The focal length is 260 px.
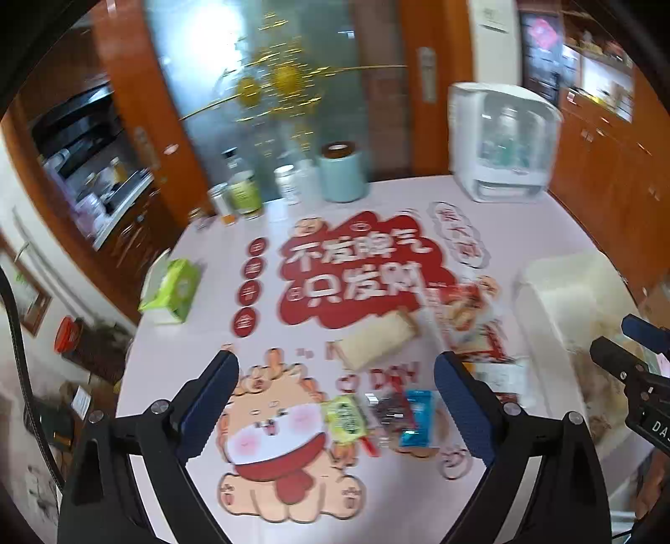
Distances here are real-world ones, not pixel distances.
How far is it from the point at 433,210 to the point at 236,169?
0.470m

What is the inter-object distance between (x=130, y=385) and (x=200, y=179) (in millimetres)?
552

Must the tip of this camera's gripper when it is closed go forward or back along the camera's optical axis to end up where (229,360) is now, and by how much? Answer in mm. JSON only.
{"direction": "back", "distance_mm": 30}

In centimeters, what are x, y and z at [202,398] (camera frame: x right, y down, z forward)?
(-4.6, 4.1, 7.6)

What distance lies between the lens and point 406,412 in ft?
0.884

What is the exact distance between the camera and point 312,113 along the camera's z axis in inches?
20.82

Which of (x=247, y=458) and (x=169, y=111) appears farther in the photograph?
(x=169, y=111)

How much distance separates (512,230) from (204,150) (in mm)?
785

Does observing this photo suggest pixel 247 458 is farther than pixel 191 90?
No

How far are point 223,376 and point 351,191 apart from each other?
0.554 meters

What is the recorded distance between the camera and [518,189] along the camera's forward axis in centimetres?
47.6

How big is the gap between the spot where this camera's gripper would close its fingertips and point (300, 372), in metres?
0.246

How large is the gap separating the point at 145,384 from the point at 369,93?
808mm

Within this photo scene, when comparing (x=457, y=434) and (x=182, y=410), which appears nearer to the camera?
(x=182, y=410)

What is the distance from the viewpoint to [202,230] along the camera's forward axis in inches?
25.75

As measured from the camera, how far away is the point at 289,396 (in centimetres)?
33.1

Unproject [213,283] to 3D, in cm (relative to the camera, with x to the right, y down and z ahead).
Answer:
(-25.3, 0.0, 50.2)

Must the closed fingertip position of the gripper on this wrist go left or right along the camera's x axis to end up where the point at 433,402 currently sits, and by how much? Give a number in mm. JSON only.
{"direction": "right", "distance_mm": 123}

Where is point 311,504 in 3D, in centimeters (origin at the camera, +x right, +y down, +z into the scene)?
(-2.7, 27.2, 22.8)

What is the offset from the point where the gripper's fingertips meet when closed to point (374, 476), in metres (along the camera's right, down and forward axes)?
(0.051, 0.198, 0.114)

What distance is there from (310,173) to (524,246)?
49.6 cm

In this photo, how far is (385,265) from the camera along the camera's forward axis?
454mm

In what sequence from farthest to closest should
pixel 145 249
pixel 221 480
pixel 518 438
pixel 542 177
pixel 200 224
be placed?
pixel 145 249 > pixel 200 224 > pixel 542 177 > pixel 221 480 > pixel 518 438

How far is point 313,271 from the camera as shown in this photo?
18.63 inches

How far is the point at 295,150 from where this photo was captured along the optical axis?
1.962ft

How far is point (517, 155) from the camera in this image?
42.9 cm

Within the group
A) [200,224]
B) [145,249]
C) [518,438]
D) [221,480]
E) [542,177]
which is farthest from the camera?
[145,249]
